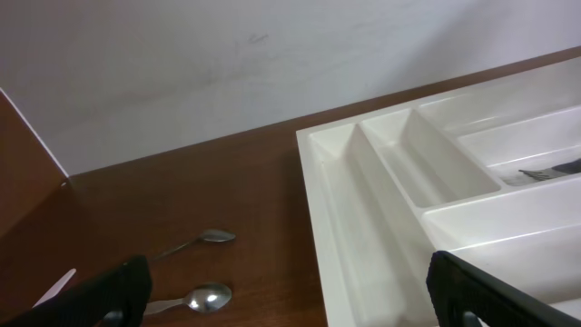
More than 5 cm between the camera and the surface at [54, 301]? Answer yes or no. Yes
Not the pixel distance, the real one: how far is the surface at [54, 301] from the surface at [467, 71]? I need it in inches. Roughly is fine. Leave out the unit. 27
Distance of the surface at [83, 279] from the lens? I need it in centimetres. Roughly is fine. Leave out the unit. 36
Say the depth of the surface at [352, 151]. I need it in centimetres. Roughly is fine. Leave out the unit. 44
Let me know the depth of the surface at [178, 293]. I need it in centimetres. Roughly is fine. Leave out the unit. 31
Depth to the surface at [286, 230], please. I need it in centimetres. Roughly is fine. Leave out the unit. 35
